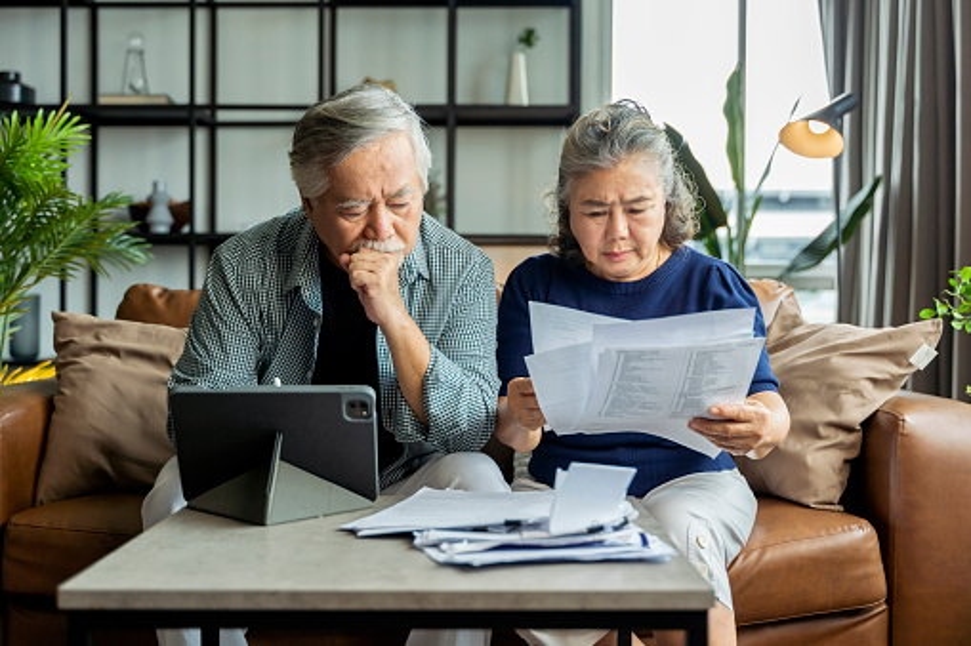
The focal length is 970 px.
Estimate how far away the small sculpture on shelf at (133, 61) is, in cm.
445.3
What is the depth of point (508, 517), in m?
1.027
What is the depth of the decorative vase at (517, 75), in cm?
437.5
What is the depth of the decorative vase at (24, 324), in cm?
426.2
